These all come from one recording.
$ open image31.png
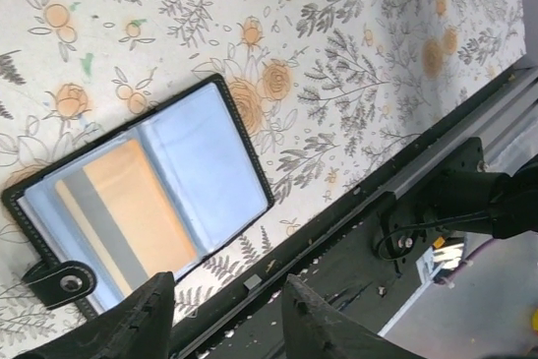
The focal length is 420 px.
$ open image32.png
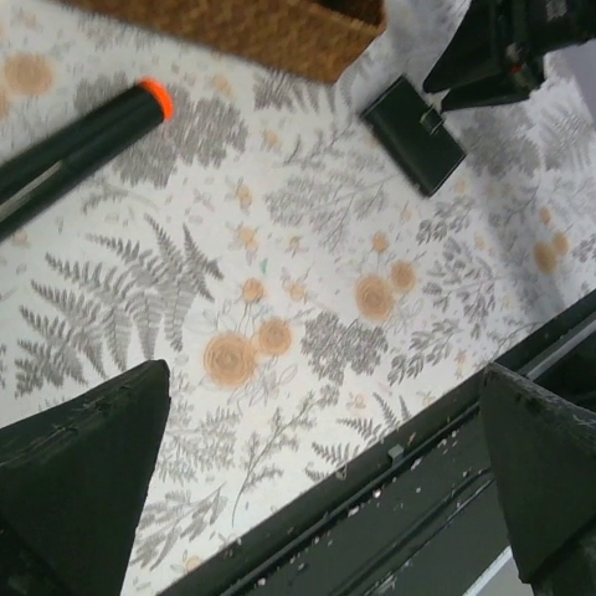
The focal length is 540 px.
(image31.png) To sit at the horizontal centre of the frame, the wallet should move right.
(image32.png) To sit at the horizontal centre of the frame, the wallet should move left.
